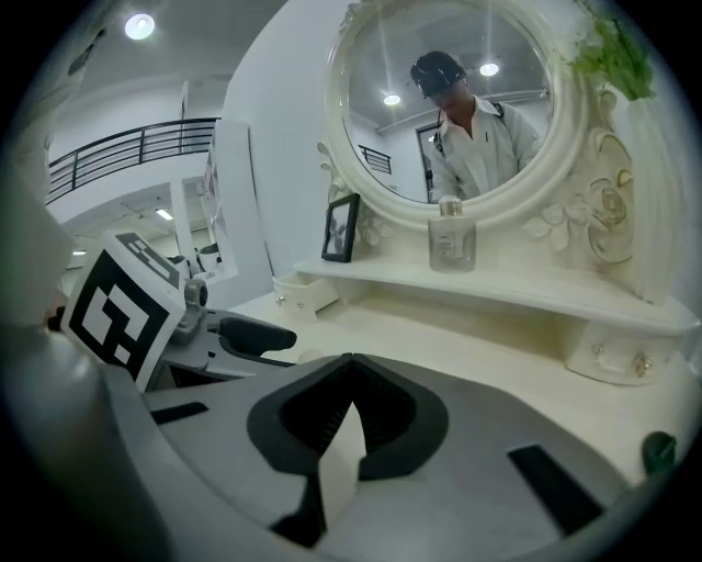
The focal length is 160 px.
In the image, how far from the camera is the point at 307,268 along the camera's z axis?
1.227 ft

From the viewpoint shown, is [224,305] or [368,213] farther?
[224,305]

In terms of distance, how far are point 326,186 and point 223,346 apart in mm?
451

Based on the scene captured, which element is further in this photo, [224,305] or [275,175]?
[224,305]

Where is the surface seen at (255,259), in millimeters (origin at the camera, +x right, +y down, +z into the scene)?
(-715, -123, 1064)

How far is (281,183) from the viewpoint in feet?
2.261

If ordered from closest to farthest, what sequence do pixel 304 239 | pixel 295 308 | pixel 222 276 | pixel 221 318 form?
pixel 221 318, pixel 295 308, pixel 304 239, pixel 222 276

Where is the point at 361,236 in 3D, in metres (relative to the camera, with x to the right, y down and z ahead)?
(0.014, -0.098, 0.395)

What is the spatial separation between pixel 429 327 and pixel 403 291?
0.121 m

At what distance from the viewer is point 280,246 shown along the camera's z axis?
36.11 inches

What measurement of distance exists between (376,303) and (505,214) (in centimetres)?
28.0

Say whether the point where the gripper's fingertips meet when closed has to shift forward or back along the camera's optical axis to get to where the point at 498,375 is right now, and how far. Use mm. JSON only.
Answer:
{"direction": "forward", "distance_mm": 28}

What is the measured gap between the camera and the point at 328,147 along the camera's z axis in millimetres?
359

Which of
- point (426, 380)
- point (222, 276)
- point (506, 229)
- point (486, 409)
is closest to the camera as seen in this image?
point (486, 409)

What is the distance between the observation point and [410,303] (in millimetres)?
325

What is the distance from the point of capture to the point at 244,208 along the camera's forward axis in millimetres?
958

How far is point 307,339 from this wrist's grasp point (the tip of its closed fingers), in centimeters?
18.3

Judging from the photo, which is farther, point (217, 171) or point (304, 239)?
point (217, 171)

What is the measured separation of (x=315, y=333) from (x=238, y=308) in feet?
1.038

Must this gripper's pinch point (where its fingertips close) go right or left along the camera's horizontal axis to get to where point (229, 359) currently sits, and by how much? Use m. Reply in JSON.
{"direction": "left", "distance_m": 0.081}

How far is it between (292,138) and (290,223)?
0.370 metres

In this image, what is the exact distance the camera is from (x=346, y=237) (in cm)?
35.5

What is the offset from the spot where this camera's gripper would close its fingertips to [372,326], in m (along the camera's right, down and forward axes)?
(0.035, 0.032, 0.170)

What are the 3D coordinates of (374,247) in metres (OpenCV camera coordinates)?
(0.044, -0.069, 0.384)

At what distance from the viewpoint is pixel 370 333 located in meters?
0.260

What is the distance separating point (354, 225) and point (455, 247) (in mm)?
215

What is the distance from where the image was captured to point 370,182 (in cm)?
32.4
